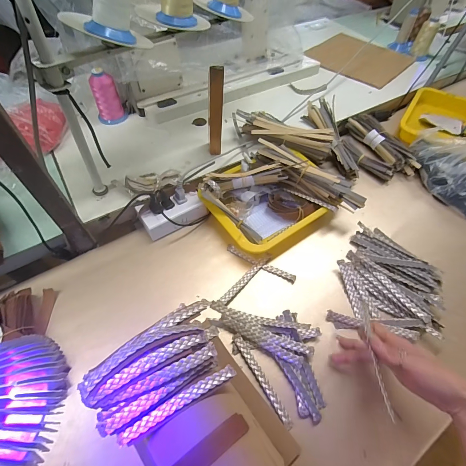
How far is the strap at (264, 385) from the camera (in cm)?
39.8
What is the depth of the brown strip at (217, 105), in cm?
54.6
